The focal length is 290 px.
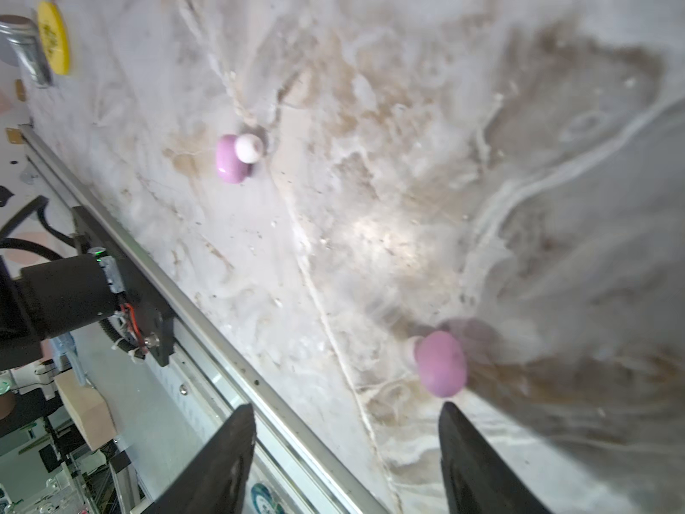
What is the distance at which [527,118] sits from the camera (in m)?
0.075

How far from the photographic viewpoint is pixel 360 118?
103mm

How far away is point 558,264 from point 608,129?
0.108ft

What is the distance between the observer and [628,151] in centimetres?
6.6

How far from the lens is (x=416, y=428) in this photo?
12.4 cm

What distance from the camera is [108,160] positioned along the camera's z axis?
252mm

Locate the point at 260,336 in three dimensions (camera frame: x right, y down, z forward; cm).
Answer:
(-5.1, 4.6, 17.9)

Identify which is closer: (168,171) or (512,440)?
(512,440)

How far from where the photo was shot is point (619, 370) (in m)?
0.077

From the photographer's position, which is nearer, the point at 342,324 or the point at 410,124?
the point at 410,124

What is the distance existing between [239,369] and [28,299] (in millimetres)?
190

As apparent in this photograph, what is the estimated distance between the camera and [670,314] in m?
0.069

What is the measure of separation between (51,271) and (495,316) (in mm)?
348

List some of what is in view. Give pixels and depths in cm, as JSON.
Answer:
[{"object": "bench", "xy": [385, 221], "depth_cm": 10.8}]

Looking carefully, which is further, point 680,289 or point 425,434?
point 425,434

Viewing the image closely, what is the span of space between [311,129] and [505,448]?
135 mm

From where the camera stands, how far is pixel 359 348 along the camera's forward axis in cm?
13.3

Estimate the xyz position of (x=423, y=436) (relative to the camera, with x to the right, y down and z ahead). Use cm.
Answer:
(3.5, 7.2, 12.3)
